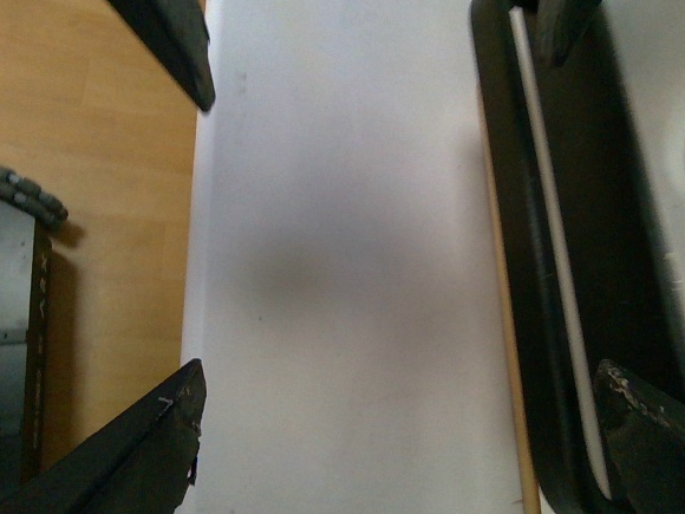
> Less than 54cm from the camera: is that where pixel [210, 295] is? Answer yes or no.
yes
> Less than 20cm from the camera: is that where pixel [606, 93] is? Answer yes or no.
yes
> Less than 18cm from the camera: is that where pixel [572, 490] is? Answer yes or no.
yes
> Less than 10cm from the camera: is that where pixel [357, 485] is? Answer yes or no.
no
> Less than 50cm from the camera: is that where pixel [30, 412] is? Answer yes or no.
no
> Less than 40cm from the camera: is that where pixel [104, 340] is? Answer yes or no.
no
